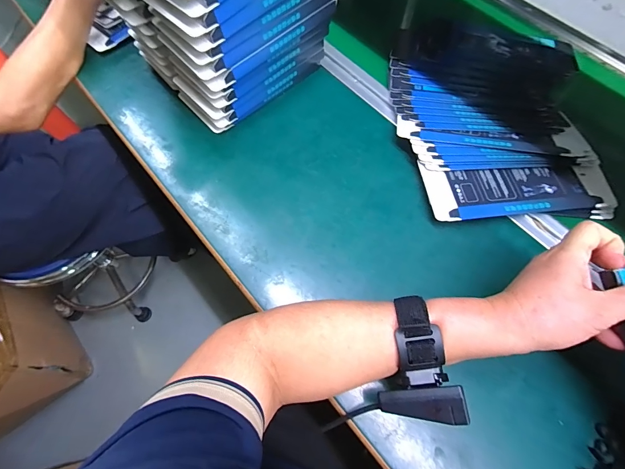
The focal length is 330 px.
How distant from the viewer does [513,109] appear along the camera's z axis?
44.2cm

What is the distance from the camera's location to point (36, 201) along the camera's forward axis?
1.891ft

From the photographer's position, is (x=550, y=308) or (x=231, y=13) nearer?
(x=550, y=308)

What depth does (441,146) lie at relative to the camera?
411 mm

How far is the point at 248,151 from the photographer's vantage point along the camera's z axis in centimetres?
43.5

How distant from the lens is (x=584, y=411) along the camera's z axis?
0.320m

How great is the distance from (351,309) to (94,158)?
0.567 metres

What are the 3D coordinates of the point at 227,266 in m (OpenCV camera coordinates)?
(-0.097, 0.037, 0.377)

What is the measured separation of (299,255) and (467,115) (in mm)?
287

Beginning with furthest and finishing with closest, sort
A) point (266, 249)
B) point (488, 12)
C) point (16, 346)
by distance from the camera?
point (16, 346), point (488, 12), point (266, 249)

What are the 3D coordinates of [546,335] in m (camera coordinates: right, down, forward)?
(0.174, 0.076, 0.250)

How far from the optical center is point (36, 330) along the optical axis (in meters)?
0.821

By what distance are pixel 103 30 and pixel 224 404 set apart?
58.2 centimetres

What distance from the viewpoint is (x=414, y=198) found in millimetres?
405

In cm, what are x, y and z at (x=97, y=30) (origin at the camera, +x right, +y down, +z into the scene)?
(-33.1, -31.4, 50.8)

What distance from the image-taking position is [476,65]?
485 mm

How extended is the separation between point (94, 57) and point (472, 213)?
58.3cm

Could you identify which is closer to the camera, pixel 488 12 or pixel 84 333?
pixel 488 12

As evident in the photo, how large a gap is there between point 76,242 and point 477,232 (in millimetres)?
758

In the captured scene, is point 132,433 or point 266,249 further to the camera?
point 266,249

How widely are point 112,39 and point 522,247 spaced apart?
64.7cm

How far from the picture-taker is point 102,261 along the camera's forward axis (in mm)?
976

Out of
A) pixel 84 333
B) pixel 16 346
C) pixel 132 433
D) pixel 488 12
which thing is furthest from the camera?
pixel 84 333
